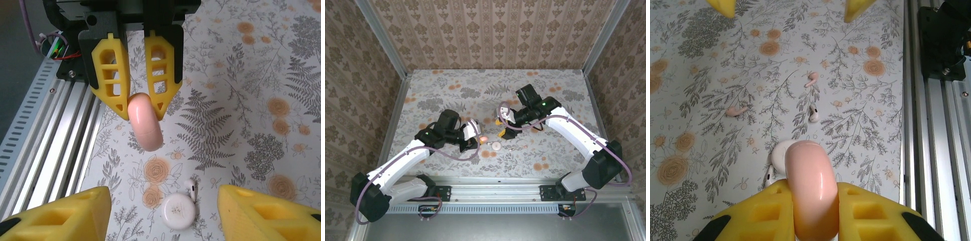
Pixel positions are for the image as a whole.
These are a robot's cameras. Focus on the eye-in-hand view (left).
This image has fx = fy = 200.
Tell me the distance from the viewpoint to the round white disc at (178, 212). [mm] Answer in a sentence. The depth is 266 millimetres.
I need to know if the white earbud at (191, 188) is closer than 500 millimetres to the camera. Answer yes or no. yes
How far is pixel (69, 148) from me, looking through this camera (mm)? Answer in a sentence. Its depth is about 334 millimetres.
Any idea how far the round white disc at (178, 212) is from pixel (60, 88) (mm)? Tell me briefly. About 319 millimetres apart.
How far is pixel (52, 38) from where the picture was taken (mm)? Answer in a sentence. Pixel (52, 38) sits about 456 millimetres away.
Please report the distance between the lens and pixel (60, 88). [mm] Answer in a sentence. The camera is 390 millimetres from pixel (60, 88).
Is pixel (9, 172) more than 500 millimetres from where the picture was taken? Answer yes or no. no
